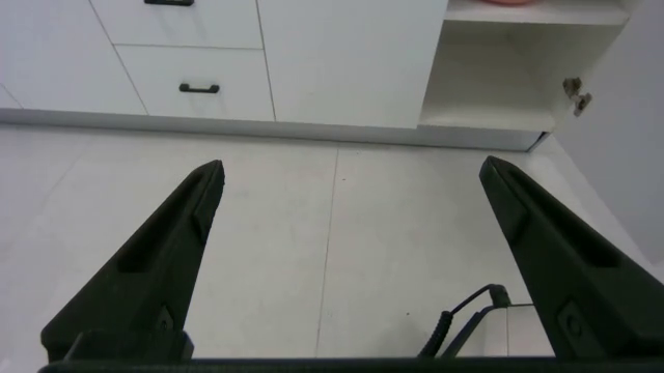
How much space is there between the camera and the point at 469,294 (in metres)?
0.70

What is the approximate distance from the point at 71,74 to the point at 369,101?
741 mm

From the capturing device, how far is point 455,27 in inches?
43.98

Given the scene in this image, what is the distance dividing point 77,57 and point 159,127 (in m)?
0.26

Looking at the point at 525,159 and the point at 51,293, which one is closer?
the point at 51,293

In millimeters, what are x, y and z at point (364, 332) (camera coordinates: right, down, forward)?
(63, 268, 648)

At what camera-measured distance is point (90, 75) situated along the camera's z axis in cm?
82.6

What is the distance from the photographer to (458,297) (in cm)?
69.2

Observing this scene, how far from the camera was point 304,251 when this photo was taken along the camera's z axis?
757 mm

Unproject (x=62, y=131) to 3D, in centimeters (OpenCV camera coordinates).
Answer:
(-81.4, -18.5, 101.2)

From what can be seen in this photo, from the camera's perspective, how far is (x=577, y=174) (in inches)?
35.52

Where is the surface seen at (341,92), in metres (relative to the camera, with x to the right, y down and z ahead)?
(0.023, -0.236, 0.803)

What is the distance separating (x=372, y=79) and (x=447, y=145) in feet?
1.08

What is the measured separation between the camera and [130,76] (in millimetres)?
820

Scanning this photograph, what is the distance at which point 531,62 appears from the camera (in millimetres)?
950

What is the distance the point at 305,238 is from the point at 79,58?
27.01 inches

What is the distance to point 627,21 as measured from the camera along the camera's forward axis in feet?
2.14

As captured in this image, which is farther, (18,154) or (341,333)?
(18,154)

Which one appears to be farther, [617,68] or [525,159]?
[525,159]

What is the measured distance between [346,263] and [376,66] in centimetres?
43.8

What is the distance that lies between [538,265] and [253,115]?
0.85m
